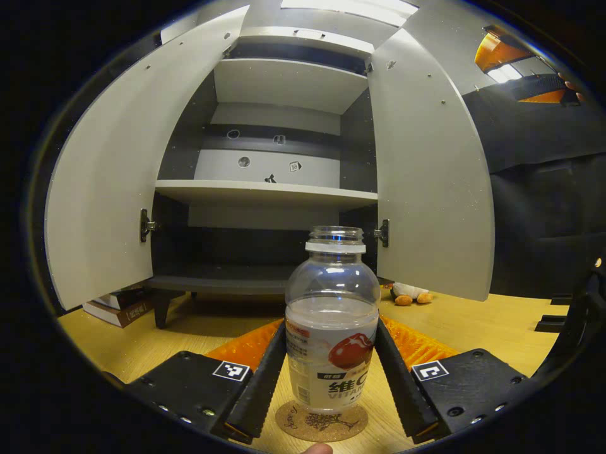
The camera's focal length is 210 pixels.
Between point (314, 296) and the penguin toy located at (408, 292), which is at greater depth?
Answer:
The penguin toy located at (408, 292) is further away.
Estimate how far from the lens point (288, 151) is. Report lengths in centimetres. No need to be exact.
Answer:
It's 61 cm away.
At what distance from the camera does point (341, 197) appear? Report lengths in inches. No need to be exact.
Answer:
About 16 in from the camera.
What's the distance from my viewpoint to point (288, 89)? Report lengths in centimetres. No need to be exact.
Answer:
Approximately 51 cm.
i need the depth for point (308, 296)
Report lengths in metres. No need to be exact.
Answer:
About 0.11 m.
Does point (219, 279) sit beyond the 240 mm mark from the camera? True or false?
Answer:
True
